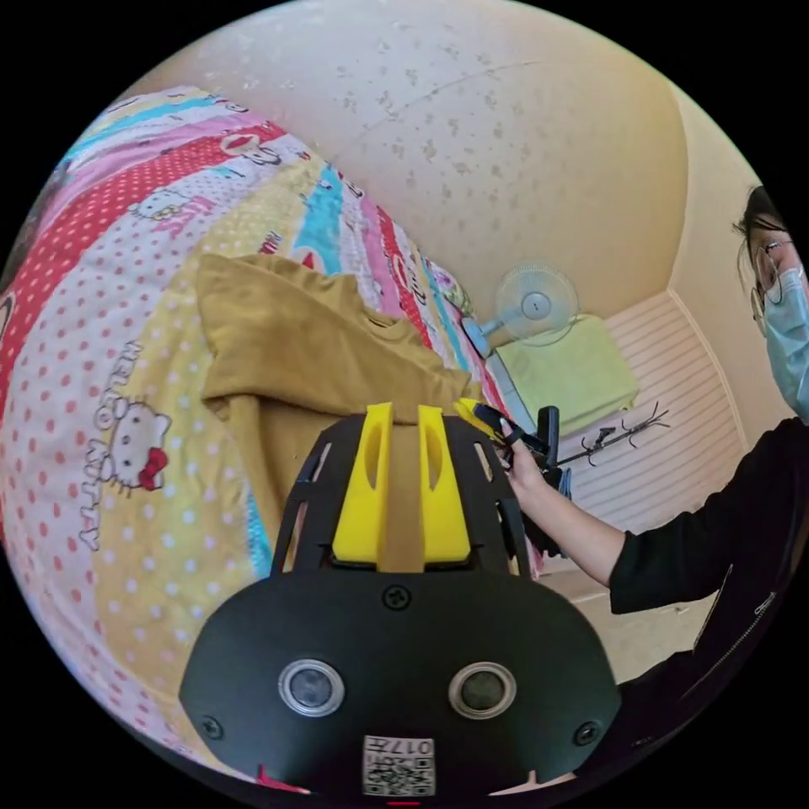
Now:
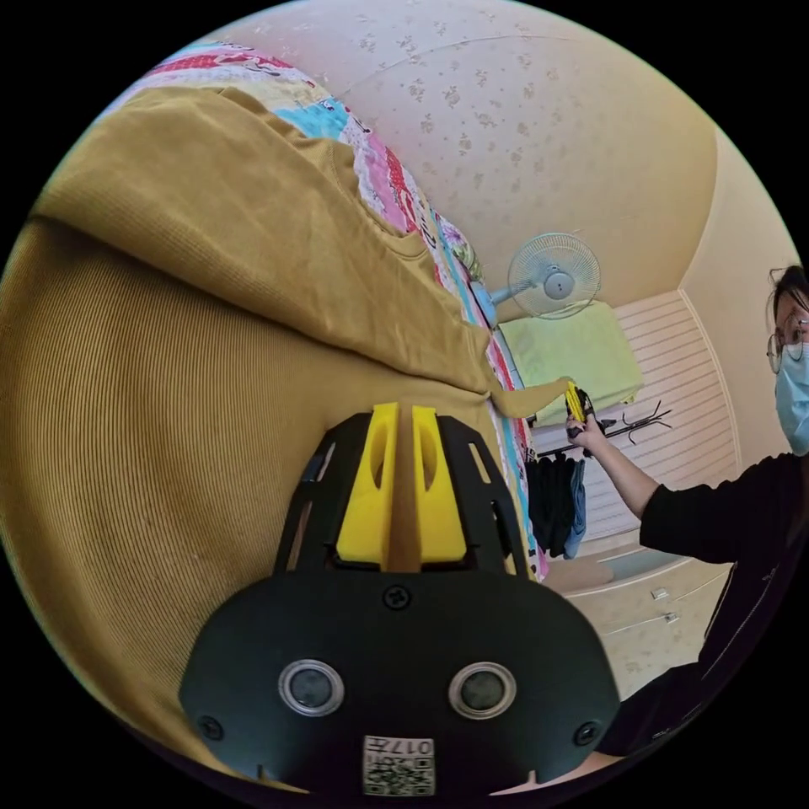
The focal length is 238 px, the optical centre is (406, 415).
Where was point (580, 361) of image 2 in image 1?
[575, 375]
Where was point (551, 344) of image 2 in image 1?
[546, 362]
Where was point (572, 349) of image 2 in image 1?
[566, 364]
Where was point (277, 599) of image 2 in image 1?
on the gripper
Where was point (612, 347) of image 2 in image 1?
[605, 357]
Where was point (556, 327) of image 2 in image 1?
[550, 345]
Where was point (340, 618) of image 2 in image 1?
on the gripper
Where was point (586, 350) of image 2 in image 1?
[580, 363]
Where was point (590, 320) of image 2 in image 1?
[581, 334]
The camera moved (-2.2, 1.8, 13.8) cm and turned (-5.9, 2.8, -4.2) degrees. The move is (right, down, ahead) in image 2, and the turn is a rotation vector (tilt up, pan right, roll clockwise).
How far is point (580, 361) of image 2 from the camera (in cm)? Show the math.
Match in image 1: (575, 375)
Lens distortion: too large to triangulate
Depth ≈ 149.5 cm
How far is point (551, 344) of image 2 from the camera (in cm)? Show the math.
Match in image 1: (546, 362)
Lens distortion: too large to triangulate
Depth ≈ 158.5 cm
